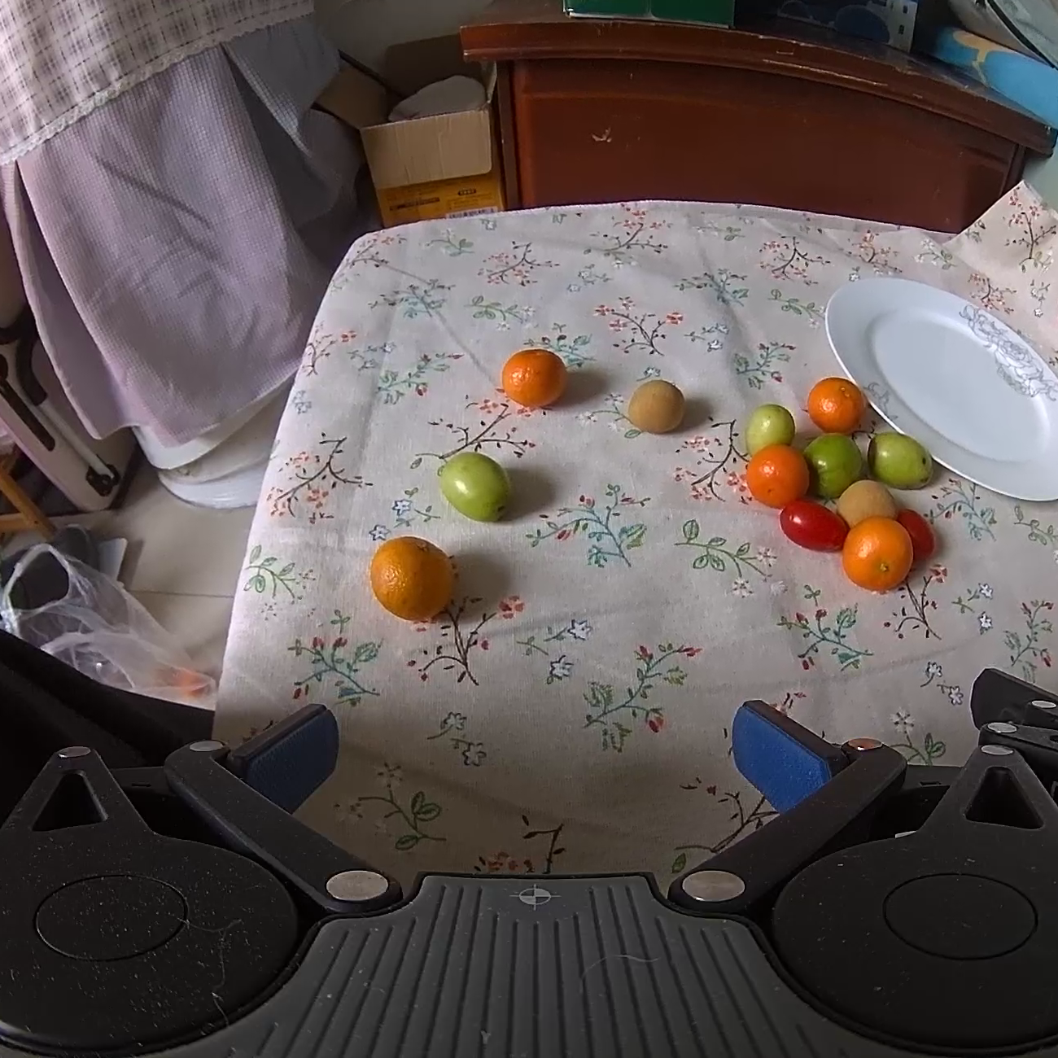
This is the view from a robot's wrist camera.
[request] Is the orange near (411, 574) or is the white plate near (953, 380) the farther one from the camera?
[reply] The white plate.
[request] Width of the orange near (411, 574) greater than 2.1cm? True or false?
[reply] True.
[request] please estimate depth for the green fruit near (474, 483)
[reply] ~26.1cm.
